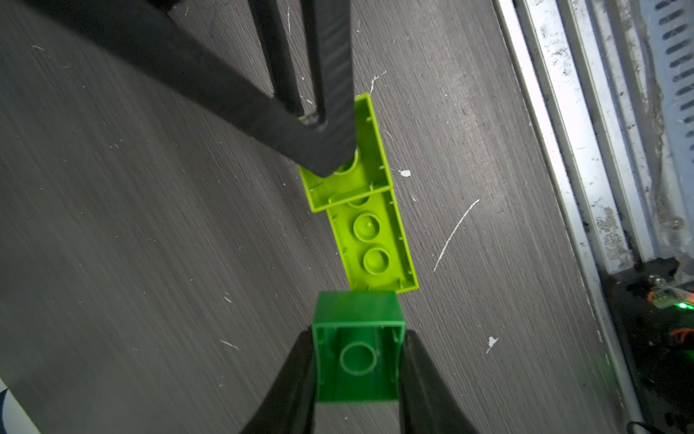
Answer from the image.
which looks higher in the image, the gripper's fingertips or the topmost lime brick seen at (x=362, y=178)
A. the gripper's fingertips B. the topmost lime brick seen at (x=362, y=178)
B. the topmost lime brick seen at (x=362, y=178)
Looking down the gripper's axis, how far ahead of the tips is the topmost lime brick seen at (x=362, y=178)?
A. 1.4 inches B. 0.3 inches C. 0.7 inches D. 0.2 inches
A. 1.4 inches
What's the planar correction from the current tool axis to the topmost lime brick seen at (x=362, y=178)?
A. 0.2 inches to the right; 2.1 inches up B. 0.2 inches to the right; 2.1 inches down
A. 0.2 inches to the right; 2.1 inches up
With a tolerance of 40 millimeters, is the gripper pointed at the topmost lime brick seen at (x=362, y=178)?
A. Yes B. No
B. No
